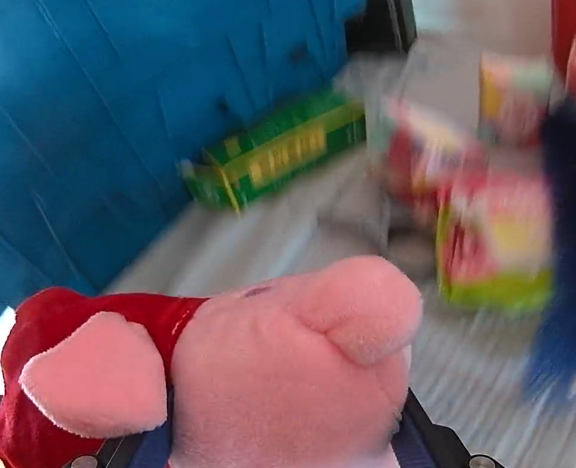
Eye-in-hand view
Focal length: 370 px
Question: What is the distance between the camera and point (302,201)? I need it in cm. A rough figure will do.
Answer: About 35 cm.

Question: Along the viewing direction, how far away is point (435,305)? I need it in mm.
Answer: About 242 mm.

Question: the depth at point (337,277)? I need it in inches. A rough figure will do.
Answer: About 4 in.

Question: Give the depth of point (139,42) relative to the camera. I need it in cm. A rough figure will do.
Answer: About 23 cm.

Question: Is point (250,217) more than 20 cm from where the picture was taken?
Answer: Yes.

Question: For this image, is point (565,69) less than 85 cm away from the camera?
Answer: Yes.

